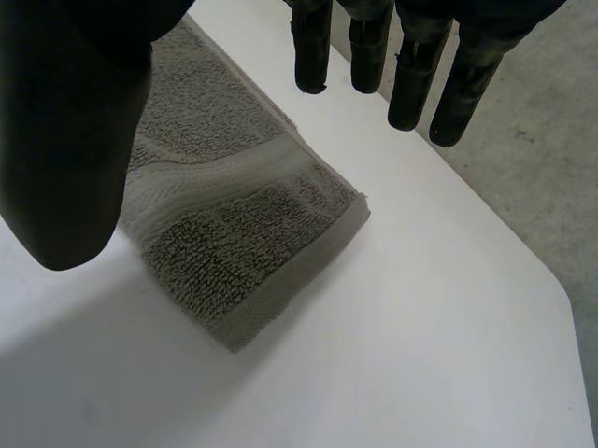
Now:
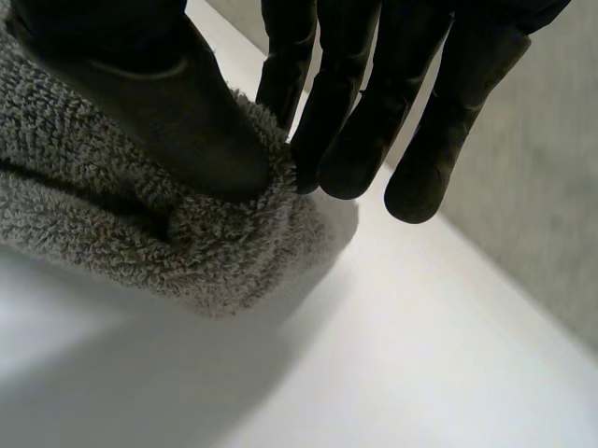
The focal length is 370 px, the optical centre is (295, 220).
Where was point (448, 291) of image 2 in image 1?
[395, 185]
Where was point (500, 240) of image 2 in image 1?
[466, 151]
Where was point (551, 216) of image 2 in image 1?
[516, 126]
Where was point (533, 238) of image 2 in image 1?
[497, 148]
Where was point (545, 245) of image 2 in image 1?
[507, 155]
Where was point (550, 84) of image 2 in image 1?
out of view
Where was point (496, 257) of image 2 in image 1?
[462, 167]
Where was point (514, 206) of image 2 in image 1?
[481, 117]
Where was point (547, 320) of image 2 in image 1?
[501, 225]
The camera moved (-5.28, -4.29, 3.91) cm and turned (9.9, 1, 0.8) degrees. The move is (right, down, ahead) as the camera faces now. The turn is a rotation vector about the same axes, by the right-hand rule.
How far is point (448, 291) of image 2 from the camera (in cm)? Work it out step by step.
Match in image 1: (395, 185)
Lens distortion: small
Corrected for the turn = (395, 185) rotated by (-9.9, -1, -0.8) degrees = (388, 248)
Shift in x = 388 - 448 = -60 px
Pixels from centre = 388 - 295 = 93 px
Depth = (focal length * move right - pixels from centre * move ahead) / shift = (370 * (-5.28) - 93 * 3.91) / (-60) = (-1953.6 - 363.63) / (-60) = -2317.23 / (-60) = 38.6 cm
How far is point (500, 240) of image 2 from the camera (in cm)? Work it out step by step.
Match in image 1: (466, 151)
Lens distortion: small
Corrected for the turn = (466, 151) rotated by (-9.9, -1, -0.8) degrees = (455, 214)
Shift in x = 455 - 500 = -45 px
Pixels from centre = 455 - 295 = 160 px
Depth = (focal length * move right - pixels from centre * move ahead) / shift = (370 * (-5.28) - 160 * 3.91) / (-45) = (-1953.6 - 625.6) / (-45) = -2579.2 / (-45) = 57.3 cm
